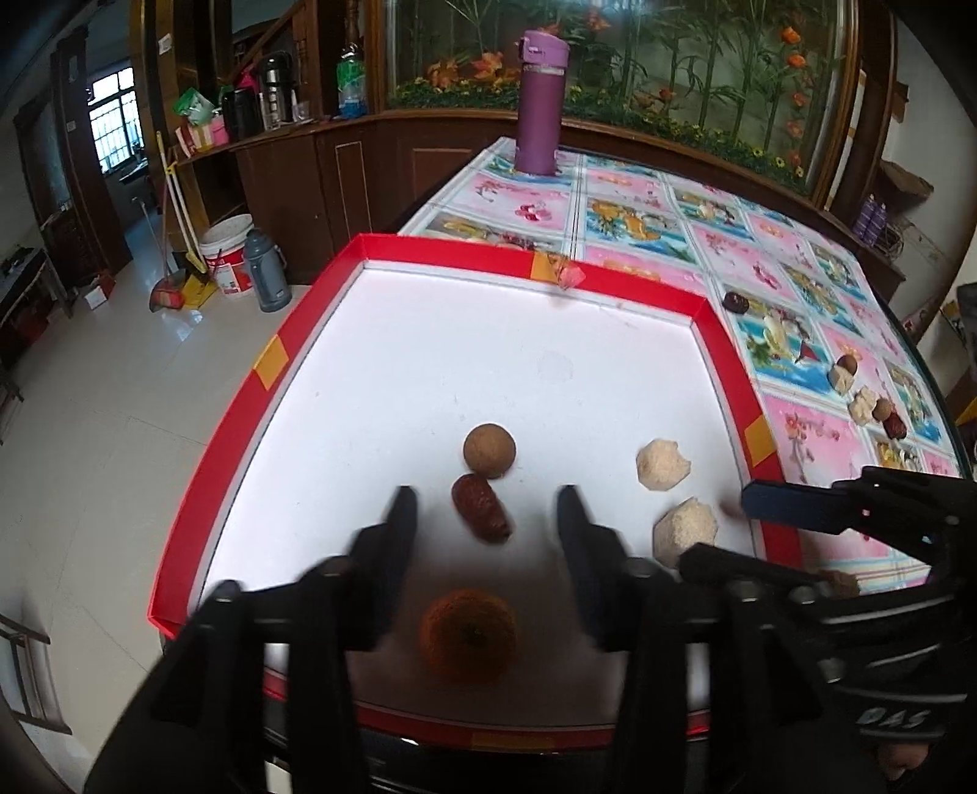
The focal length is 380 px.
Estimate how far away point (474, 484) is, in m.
0.140
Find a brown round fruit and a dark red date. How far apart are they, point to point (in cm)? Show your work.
Brown round fruit: pixel (469, 626), depth ≈ 9.8 cm
Dark red date: pixel (476, 502), depth ≈ 13.5 cm
Offset in the image plane ≈ 3.0 cm
Depth offset = 13.5 − 9.8 = 3.7 cm
Straight-line distance = √(offset in the image plane² + depth offset²) = √(3.0² + 3.7²) = 4.8 cm
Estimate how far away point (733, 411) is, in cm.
19.0
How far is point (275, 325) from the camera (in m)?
1.340
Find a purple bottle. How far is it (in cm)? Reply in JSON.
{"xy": [534, 111], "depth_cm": 39.0}
